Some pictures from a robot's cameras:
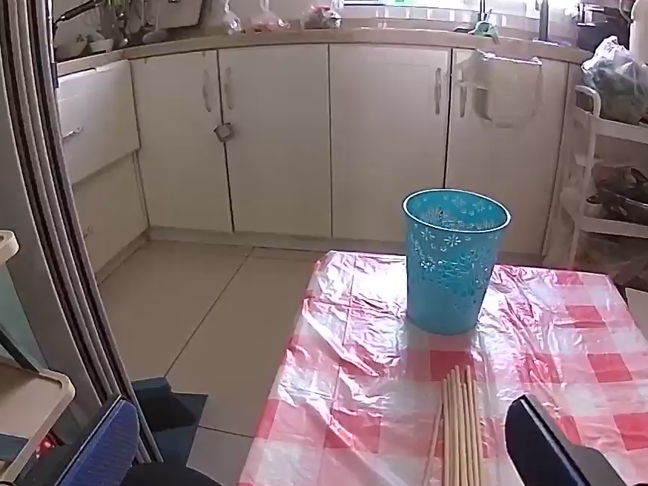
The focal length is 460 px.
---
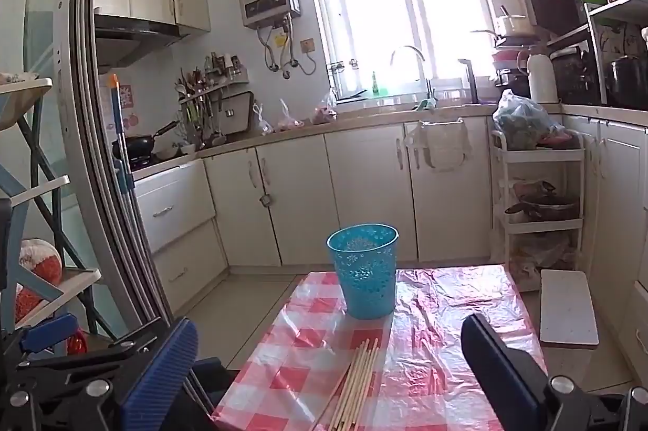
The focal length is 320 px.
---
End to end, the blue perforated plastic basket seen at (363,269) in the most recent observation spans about 19.5 cm.
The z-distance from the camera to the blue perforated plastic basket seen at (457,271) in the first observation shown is 52.9 cm.
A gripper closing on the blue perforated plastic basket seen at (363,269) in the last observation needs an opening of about 11.4 cm.
